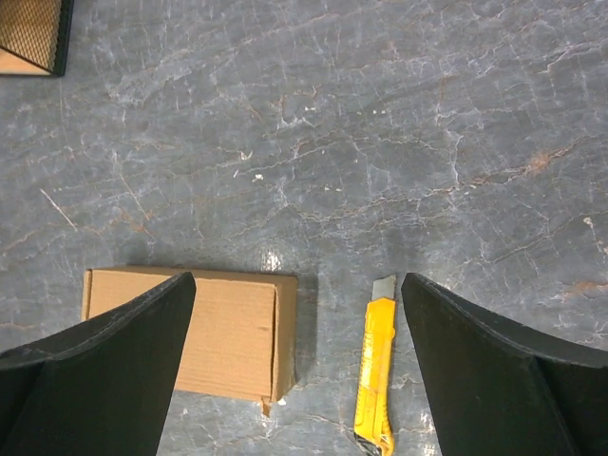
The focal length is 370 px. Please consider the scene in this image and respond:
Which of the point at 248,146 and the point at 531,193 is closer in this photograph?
the point at 531,193

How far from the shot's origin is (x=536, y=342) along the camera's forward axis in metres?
0.084

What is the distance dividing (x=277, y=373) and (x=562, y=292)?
0.226 m

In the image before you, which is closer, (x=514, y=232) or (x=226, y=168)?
(x=514, y=232)

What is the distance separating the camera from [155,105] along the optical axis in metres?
0.373

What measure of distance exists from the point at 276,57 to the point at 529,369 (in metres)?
0.338

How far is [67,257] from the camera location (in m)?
0.393

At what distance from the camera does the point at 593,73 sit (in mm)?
282

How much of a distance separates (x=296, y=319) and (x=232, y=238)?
9.5cm

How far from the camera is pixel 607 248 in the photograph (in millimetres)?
275

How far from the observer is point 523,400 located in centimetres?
7.0

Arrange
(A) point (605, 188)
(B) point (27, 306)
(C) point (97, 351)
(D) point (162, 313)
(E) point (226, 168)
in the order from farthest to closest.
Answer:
(B) point (27, 306) > (E) point (226, 168) > (A) point (605, 188) > (D) point (162, 313) > (C) point (97, 351)

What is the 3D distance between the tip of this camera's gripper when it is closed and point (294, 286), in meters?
0.175

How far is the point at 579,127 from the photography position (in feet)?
0.926

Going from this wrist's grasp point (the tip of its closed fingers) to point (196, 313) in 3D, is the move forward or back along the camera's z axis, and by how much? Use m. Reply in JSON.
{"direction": "forward", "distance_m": 0.150}

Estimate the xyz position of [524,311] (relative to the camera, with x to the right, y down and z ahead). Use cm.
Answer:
(17.3, 6.4, 28.6)

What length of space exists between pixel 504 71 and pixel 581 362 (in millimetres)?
297

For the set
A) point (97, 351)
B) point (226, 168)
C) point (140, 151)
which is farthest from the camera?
point (140, 151)

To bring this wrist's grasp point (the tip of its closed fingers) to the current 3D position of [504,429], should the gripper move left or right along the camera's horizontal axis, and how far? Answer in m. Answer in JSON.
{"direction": "right", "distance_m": 0.044}

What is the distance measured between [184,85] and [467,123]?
0.265 m

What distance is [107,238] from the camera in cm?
38.1

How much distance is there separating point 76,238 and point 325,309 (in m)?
0.275

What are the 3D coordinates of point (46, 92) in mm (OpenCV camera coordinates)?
(-284, -151, 407)

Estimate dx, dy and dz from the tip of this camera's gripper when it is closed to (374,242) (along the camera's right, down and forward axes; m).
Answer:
(0.063, -0.009, 0.167)

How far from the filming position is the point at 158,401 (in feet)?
0.373

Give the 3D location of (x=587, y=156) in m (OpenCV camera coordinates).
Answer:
(0.218, -0.055, 0.280)

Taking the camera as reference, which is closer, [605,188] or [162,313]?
[162,313]
